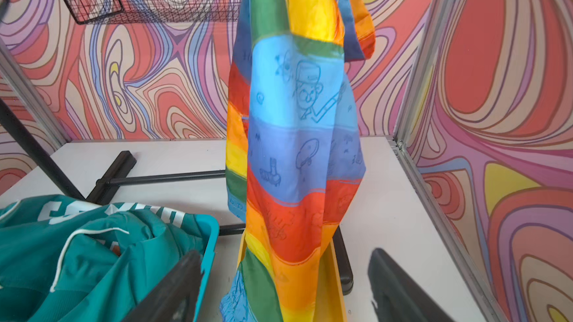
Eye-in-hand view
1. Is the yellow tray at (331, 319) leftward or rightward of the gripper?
Right.
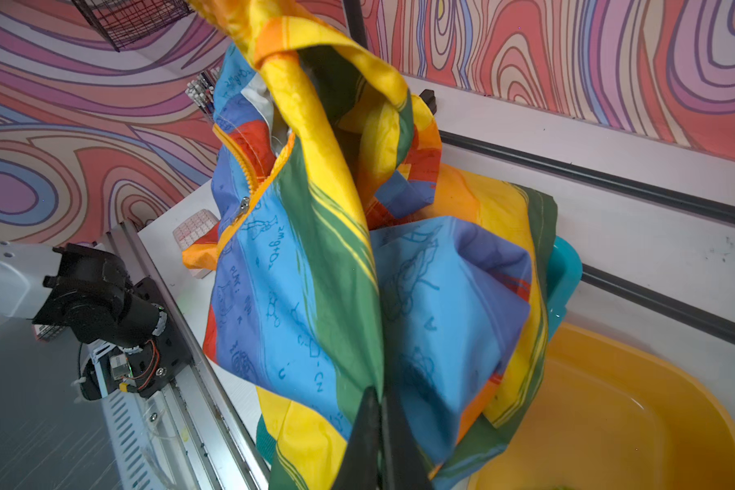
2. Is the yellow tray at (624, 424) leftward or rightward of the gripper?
Right.
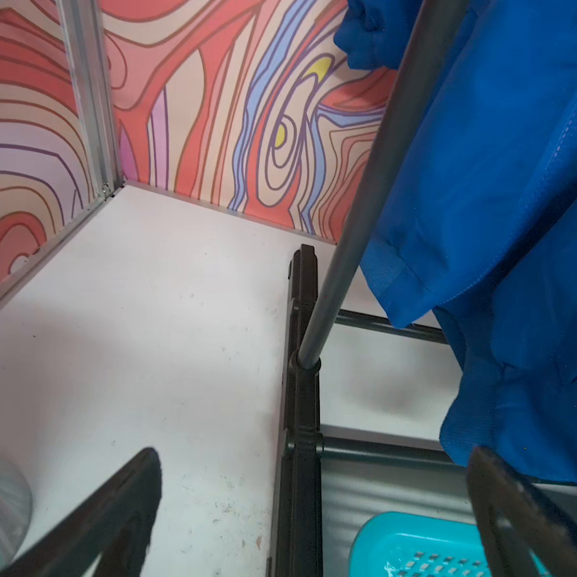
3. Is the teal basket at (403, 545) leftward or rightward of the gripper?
Right.
